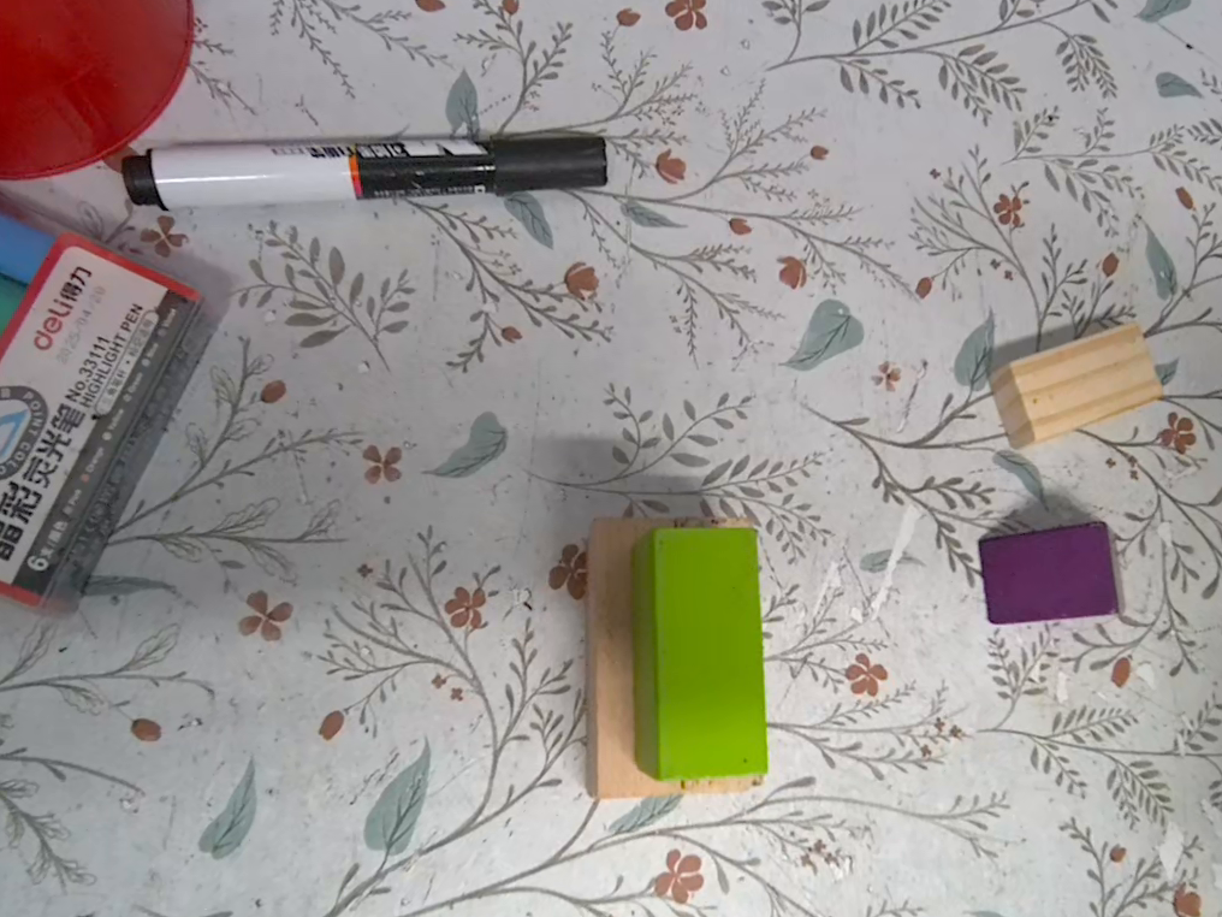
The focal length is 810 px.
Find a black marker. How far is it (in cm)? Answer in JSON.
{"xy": [367, 170], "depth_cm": 25.4}
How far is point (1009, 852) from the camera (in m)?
0.28
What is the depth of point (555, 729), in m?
0.26
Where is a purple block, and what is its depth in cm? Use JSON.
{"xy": [1046, 573], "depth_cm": 28.4}
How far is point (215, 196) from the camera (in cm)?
24.7
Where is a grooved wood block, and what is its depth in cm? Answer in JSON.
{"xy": [1077, 386], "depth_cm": 29.9}
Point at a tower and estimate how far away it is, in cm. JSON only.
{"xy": [698, 651], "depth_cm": 21.0}
